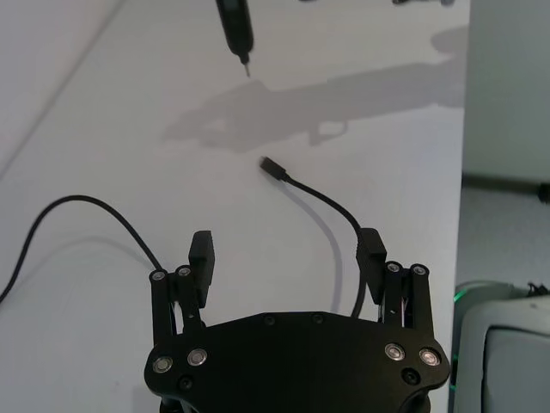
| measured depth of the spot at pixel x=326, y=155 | 0.334 m |
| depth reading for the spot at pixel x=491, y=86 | 0.822 m |
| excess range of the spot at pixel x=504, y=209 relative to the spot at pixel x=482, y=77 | 0.412 m |
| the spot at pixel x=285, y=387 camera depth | 0.093 m |
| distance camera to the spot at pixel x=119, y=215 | 0.334 m |
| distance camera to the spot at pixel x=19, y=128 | 0.453 m |
